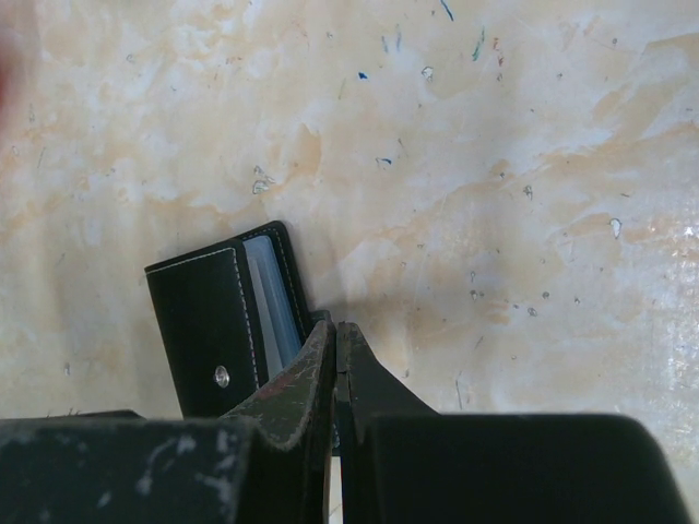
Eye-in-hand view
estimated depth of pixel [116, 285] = 25.0 centimetres
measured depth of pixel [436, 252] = 18.0 centimetres
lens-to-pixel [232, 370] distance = 18.9 centimetres
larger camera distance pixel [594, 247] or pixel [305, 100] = pixel [305, 100]
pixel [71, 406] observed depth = 27.7 centimetres
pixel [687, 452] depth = 15.4 centimetres
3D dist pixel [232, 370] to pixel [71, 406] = 15.3 centimetres
